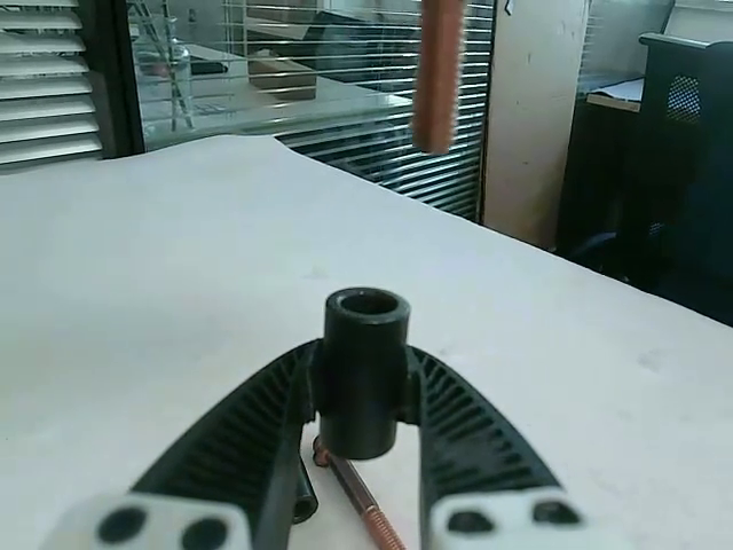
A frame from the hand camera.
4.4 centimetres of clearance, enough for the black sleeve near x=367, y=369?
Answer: yes
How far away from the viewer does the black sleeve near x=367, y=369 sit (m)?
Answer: It's 0.120 metres away.
